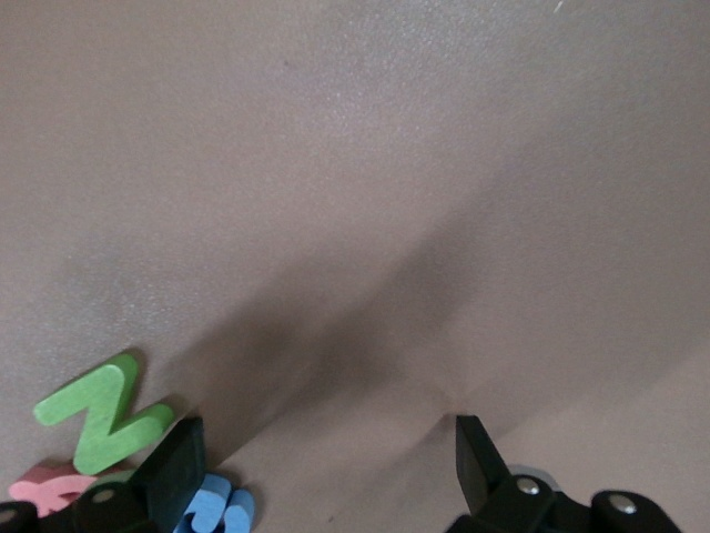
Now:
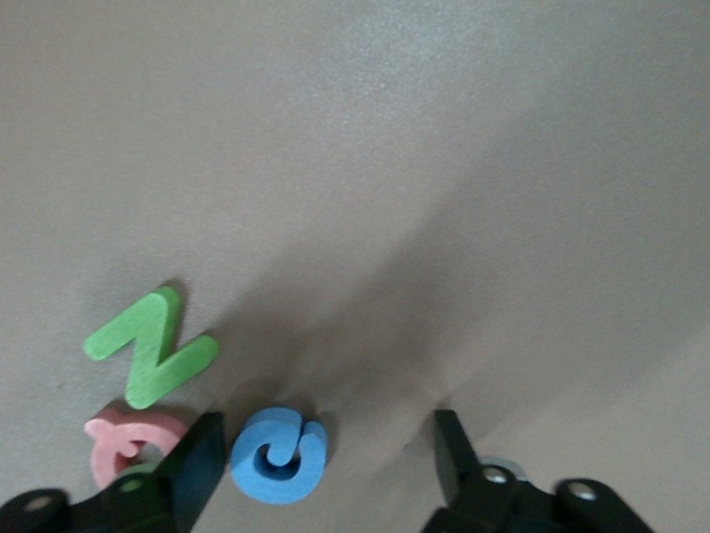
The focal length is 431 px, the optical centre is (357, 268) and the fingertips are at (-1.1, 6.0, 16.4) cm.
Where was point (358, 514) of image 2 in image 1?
out of view
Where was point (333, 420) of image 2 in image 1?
[261, 490]
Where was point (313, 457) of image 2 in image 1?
[237, 526]
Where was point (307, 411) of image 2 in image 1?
[237, 481]
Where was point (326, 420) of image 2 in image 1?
[254, 490]
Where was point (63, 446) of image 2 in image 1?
out of view
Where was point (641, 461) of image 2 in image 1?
out of view
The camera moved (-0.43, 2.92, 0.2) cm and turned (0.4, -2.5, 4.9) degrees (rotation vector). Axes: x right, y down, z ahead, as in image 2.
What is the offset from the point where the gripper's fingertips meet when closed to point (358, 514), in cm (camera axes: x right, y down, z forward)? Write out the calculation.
In image 1: out of view, so can't triangulate
Depth ≈ 15.3 cm
Right of the camera = (x − centre x) × depth / focal length = (358 − 357) × 15.3 / 431 = 0.0 cm
Down from the camera = (y − centre y) × depth / focal length = (514 − 268) × 15.3 / 431 = 8.7 cm
Offset = (right, down, depth) − fingertips = (0.0, 8.7, 15.3) − (-1.1, 6.0, 16.4) = (1.1, 2.7, -1.1) cm
Between the fingers? no
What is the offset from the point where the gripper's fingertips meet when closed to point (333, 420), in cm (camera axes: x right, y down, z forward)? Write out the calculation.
In image 1: (261, 490)
Lens distortion: small
Without the rotation = (261, 490) rotated by (-0.4, 2.5, -4.9) degrees = (300, 499)
Parallax in y = 499 − 420 = 79 px
Pixels from centre = 499 − 268 = 231 px
Depth = (focal length × move down − pixels from centre × move ahead) / parallax = (431 × 2.92 − 231 × 0.2) / 79 = (1258.52 − 46.2) / 79 = 1212.32 / 79 = 15.3 cm
Right of the camera = (x − centre x) × depth / focal length = (333 − 357) × 15.3 / 431 = -0.9 cm
Down from the camera = (y − centre y) × depth / focal length = (420 − 268) × 15.3 / 431 = 5.4 cm
Offset = (right, down, depth) − fingertips = (-0.9, 5.4, 15.3) − (-1.1, 6.0, 16.4) = (0.2, -0.6, -1.1) cm
Between the fingers? yes
